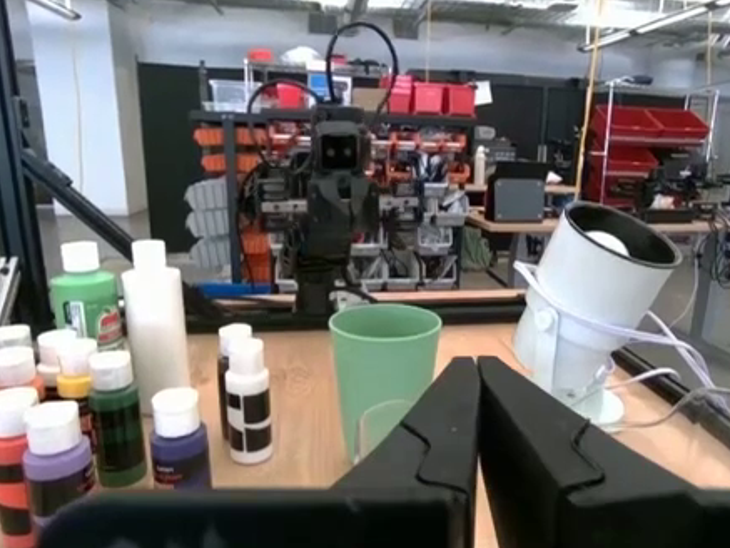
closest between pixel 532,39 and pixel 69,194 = pixel 69,194
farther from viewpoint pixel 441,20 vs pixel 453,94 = pixel 441,20
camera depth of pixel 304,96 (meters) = 2.29
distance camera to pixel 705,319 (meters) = 2.70
